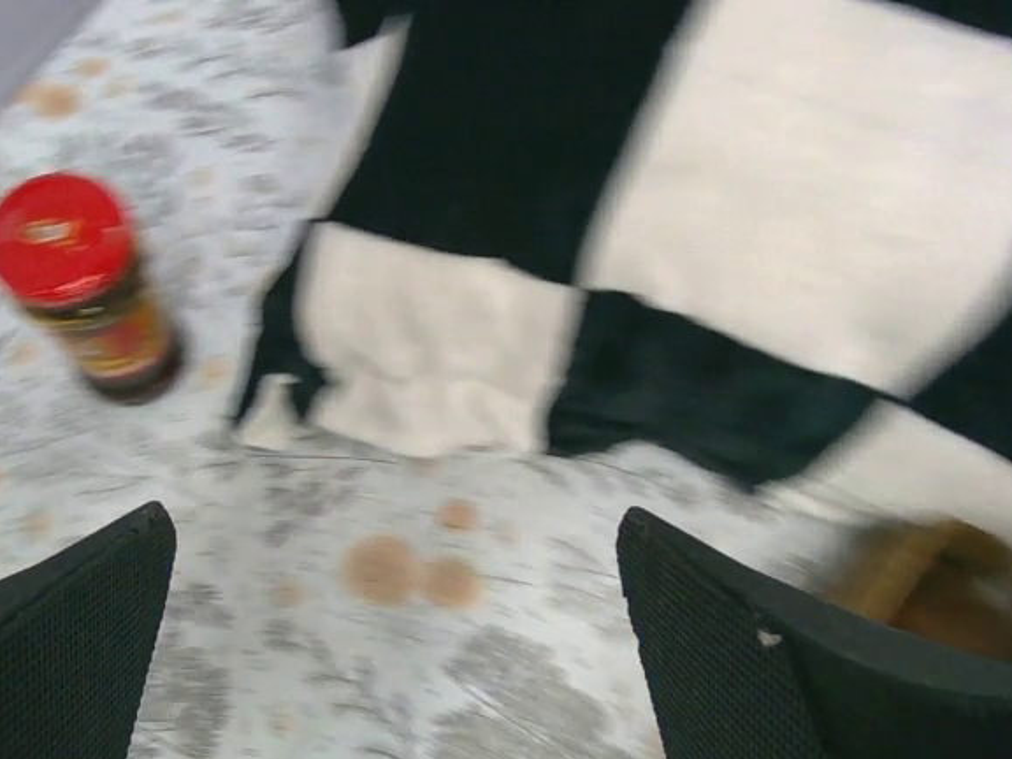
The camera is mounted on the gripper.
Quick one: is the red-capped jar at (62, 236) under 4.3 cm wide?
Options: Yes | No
No
